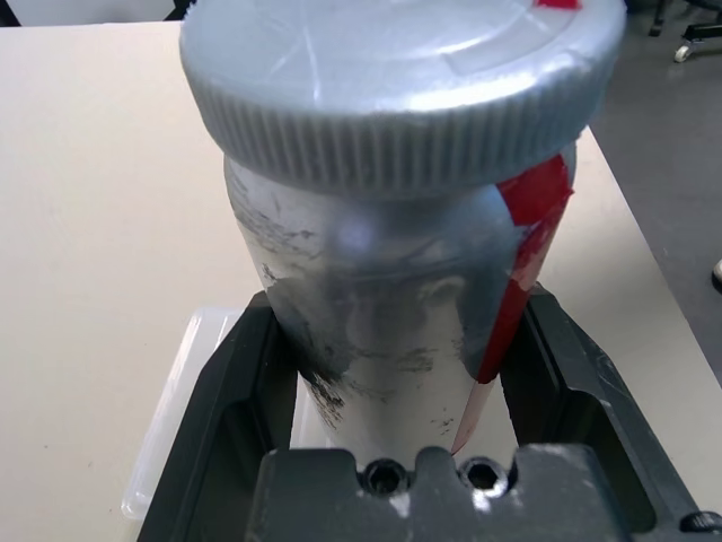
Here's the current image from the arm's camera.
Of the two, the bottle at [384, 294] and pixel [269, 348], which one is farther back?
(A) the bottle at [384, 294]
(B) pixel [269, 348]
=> (B) pixel [269, 348]
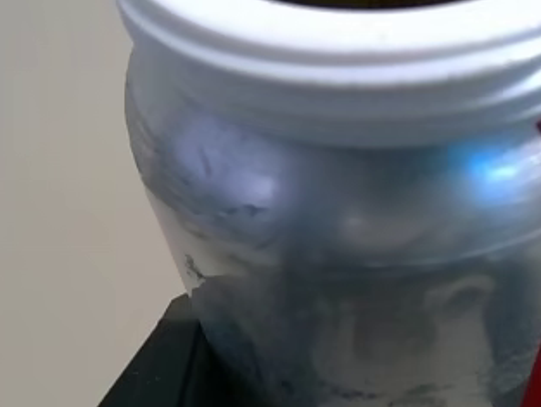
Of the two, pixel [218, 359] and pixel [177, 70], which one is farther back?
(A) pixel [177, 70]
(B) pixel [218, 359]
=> (B) pixel [218, 359]
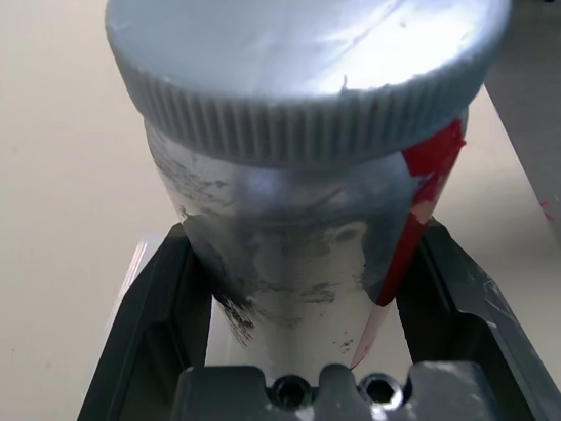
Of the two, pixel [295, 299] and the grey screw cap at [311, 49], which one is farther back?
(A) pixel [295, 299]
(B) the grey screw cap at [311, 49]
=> (A) pixel [295, 299]
